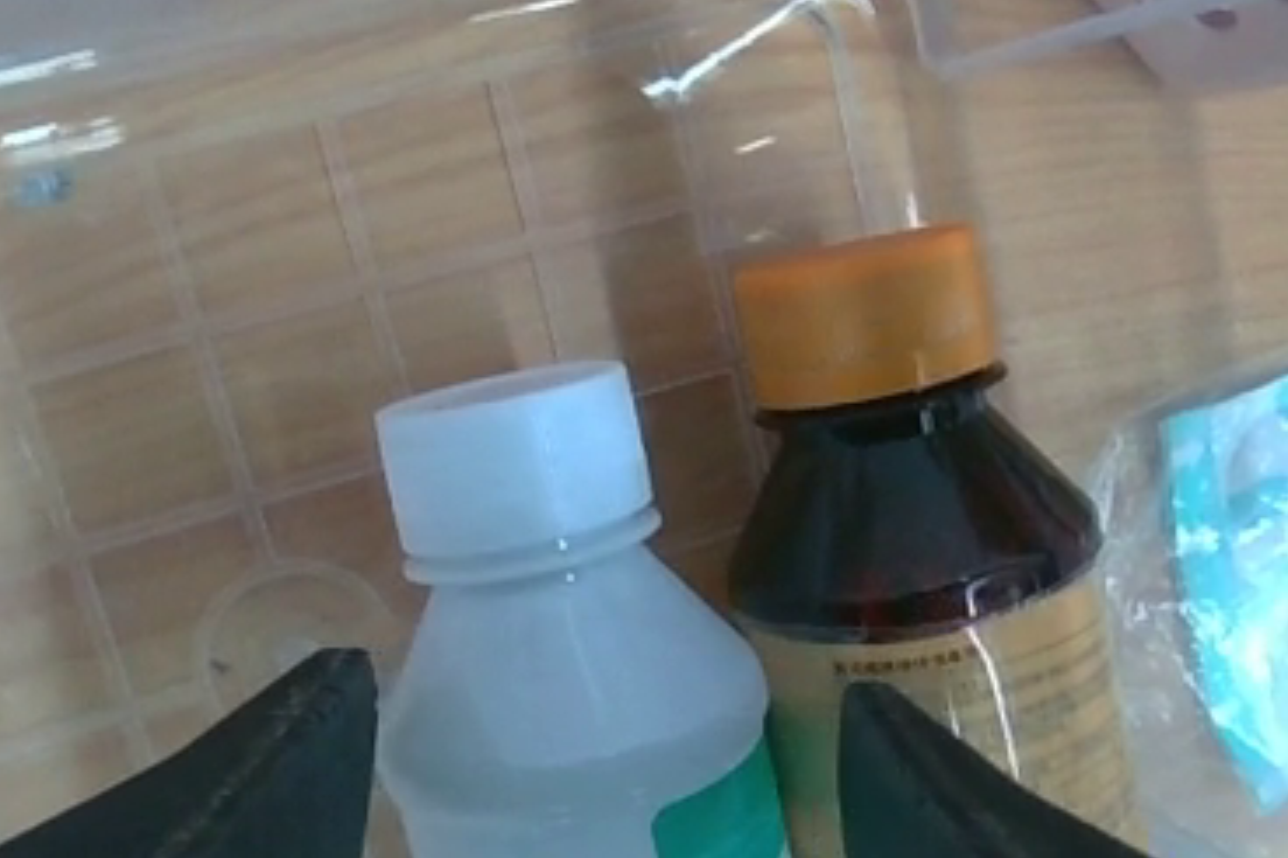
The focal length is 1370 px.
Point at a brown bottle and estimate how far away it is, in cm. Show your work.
Position in the image: (918, 551)
Endpoints: (768, 665), (1096, 591)
Size in the image = √((1096 − 768)² + (665 − 591)²) = 336 px
Actual size ≈ 3.8 cm
Distance from the camera = focal length × actual size ÷ size in the image = 1370 × 3.8 ÷ 336 = 15.5 cm
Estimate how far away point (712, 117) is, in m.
0.179
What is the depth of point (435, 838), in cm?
14.8
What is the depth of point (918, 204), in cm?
18.7
